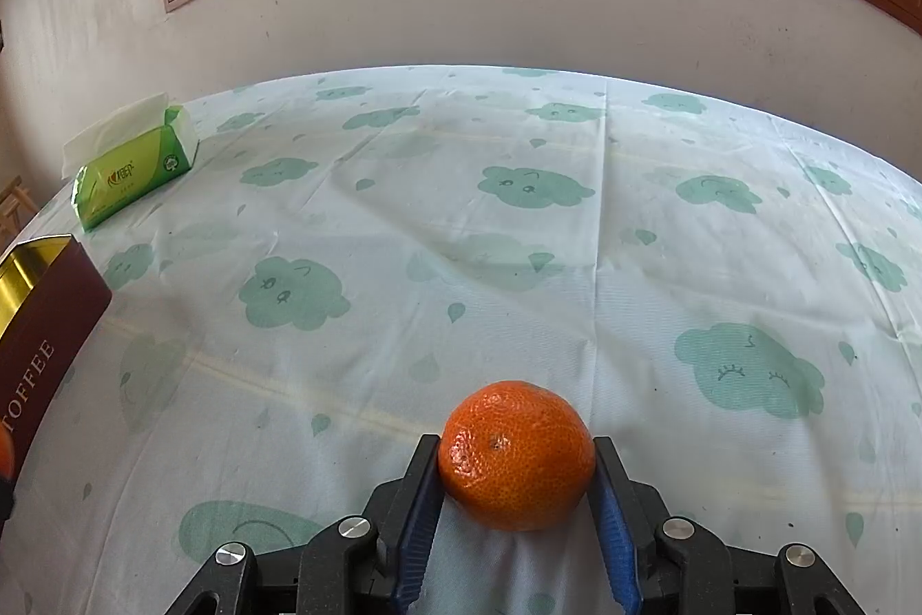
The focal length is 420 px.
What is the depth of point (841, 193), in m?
0.261
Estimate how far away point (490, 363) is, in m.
0.150
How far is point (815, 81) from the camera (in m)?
0.452
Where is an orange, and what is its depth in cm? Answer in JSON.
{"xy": [517, 454], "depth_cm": 9.6}
